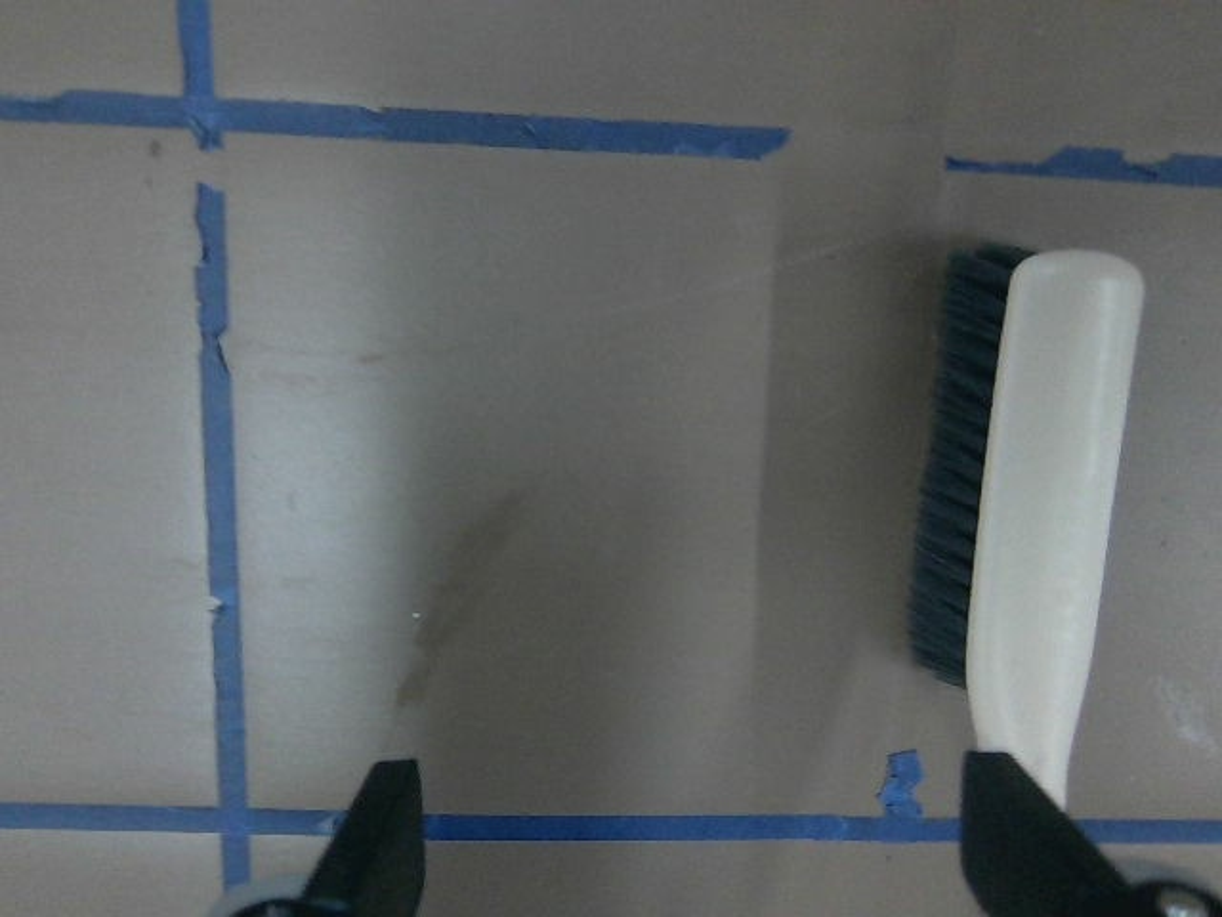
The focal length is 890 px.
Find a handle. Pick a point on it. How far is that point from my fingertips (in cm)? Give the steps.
Where the fingertips would meet: at (684, 779), depth ≈ 16.0 cm
Handle: at (1075, 300), depth ≈ 25.3 cm
Forward = object depth − fingertip depth = 25.3 − 16.0 = 9.3 cm
Right of the fingertips ≈ 11.9 cm
Down from the fingertips ≈ -10.3 cm
Distance = √(forward² + right² + down²) = √(9.3² + 11.9² + (-10.3)²) = 18.3 cm
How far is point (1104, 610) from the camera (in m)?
0.317
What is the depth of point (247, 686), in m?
0.309
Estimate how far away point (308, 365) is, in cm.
29.1
